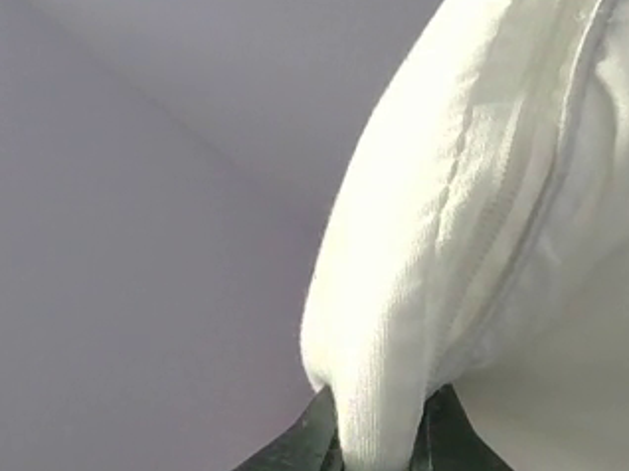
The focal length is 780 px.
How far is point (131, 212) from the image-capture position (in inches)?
40.78

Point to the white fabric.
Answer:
(562, 208)

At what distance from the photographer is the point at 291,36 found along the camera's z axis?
885mm

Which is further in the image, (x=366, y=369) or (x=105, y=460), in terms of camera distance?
(x=105, y=460)

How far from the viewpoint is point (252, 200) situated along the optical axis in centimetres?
114.7

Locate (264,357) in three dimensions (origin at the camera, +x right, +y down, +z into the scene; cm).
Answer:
(-6.8, 17.0, 109.5)

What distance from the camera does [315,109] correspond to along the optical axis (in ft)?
3.192

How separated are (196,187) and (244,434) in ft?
1.120

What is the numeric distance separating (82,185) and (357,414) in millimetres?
950

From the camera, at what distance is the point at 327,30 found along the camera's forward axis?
0.858m

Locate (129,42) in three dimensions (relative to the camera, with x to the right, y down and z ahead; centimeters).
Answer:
(-22.3, -23.5, 100.6)

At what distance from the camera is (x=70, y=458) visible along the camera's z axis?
0.914 meters

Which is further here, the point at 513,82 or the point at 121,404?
the point at 121,404

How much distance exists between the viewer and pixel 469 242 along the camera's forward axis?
0.114 meters

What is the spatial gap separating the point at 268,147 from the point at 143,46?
0.650 feet

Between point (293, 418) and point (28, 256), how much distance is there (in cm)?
40.7

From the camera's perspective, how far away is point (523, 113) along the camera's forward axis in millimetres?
119

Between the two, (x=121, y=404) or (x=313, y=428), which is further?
(x=121, y=404)
